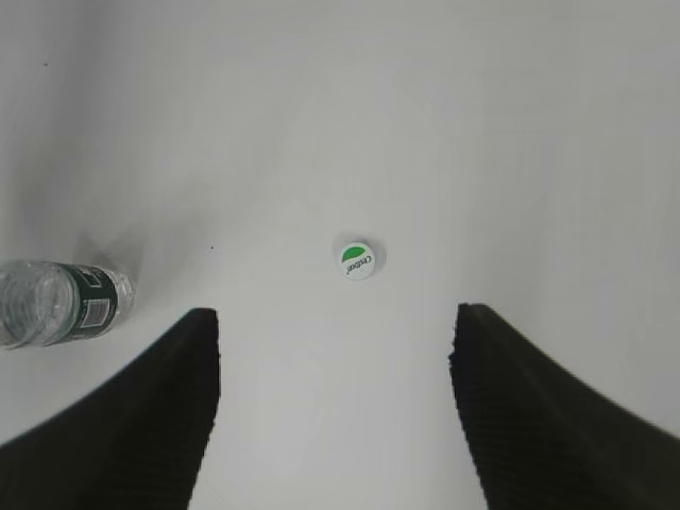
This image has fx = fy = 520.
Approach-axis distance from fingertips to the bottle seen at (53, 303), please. The bottle seen at (53, 303): 20.2 centimetres.
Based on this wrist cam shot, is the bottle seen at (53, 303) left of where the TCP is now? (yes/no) yes
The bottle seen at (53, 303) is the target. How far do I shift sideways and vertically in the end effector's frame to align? Move the gripper 18.4 centimetres to the left and 11.0 centimetres down.
